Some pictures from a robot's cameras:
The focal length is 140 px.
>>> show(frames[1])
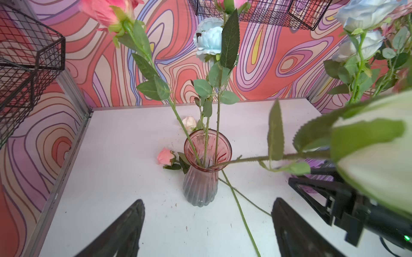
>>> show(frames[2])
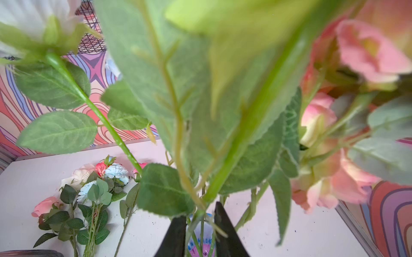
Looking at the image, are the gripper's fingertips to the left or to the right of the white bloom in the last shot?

Right

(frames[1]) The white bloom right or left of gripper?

Right

